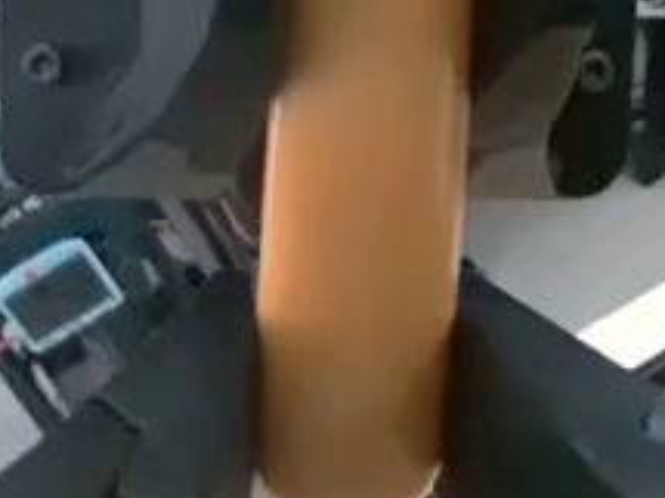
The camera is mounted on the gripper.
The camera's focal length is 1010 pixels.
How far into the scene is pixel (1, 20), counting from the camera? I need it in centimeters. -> 12.4 centimeters.
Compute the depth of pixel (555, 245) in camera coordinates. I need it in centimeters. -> I'd say 307.2 centimeters.
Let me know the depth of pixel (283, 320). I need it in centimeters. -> Depth: 9.2 centimeters.
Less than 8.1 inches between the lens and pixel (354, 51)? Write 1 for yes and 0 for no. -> 1
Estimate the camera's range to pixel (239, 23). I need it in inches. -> That's 3.2 inches.
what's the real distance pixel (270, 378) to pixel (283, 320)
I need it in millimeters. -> I'd say 6 millimeters.
